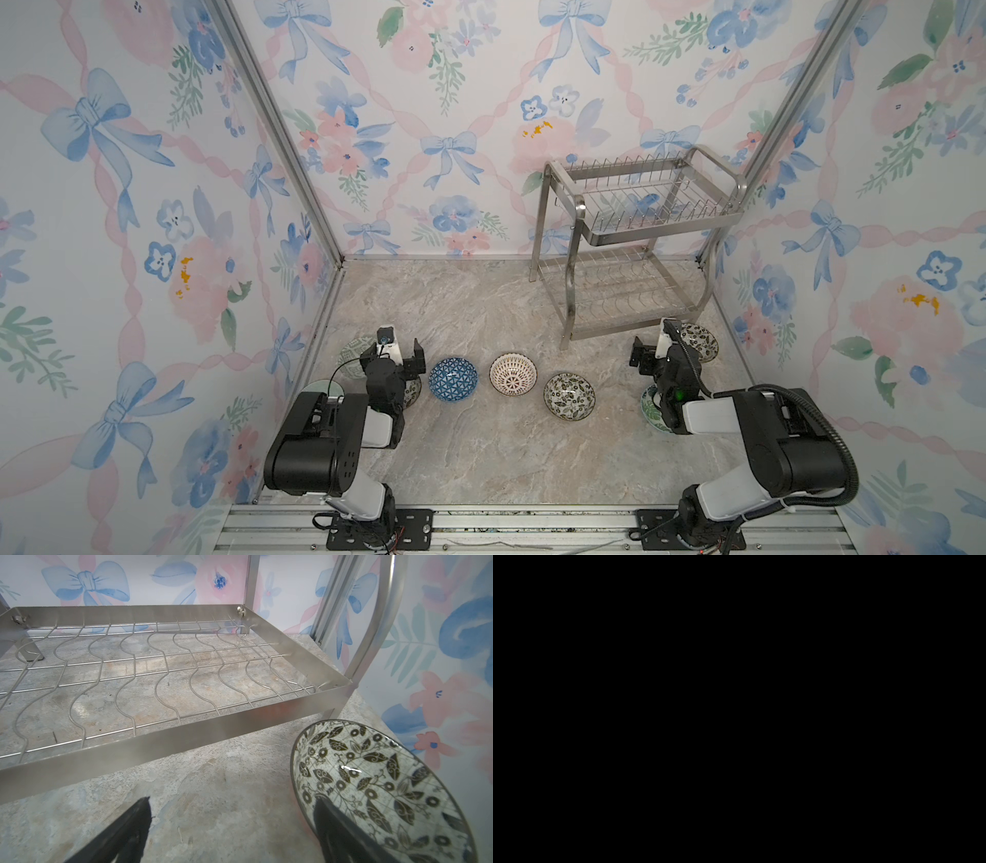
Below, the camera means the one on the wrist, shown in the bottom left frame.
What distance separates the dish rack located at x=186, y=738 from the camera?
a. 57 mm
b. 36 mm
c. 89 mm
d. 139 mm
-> d
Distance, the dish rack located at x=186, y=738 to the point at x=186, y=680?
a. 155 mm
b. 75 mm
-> a
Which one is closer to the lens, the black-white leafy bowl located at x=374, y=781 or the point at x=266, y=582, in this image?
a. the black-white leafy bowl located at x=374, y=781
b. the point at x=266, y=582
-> a
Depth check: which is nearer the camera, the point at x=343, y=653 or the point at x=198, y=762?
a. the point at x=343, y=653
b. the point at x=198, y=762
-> b
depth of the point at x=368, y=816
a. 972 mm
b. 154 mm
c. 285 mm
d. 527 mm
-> b
